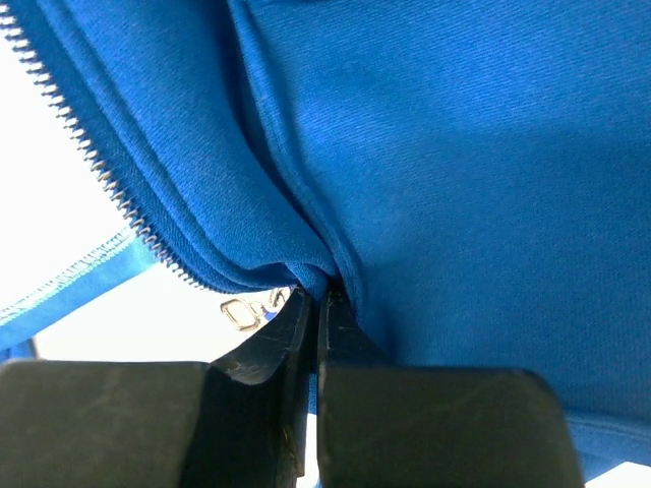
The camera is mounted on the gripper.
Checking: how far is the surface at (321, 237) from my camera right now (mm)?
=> 142
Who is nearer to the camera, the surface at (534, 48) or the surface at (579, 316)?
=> surface at (534, 48)
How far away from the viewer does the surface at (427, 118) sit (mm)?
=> 123
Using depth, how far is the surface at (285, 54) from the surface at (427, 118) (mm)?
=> 49
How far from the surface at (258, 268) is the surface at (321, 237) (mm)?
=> 25
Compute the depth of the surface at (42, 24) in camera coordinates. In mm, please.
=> 111
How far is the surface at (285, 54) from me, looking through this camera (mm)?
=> 124
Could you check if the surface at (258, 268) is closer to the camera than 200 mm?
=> Yep
